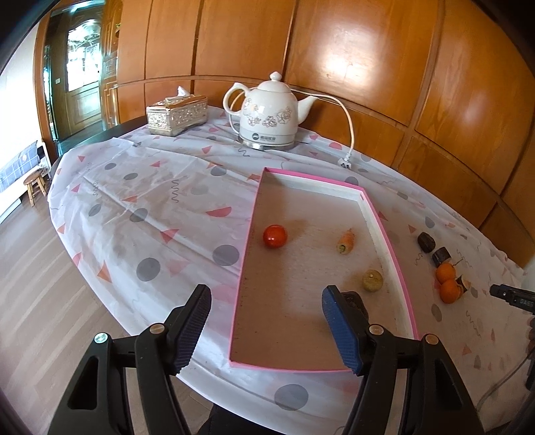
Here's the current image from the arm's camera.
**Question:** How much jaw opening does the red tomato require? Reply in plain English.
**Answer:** Side to side, the width of the red tomato is about 28 millimeters.

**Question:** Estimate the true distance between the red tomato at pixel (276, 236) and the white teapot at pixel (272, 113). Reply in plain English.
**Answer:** The distance from the red tomato at pixel (276, 236) to the white teapot at pixel (272, 113) is 325 millimeters.

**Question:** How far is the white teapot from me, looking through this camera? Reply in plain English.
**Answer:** The white teapot is at a depth of 412 millimeters.

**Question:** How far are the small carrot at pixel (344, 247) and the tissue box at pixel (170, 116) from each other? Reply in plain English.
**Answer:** Measured in 3D, the distance from the small carrot at pixel (344, 247) to the tissue box at pixel (170, 116) is 536 millimeters.

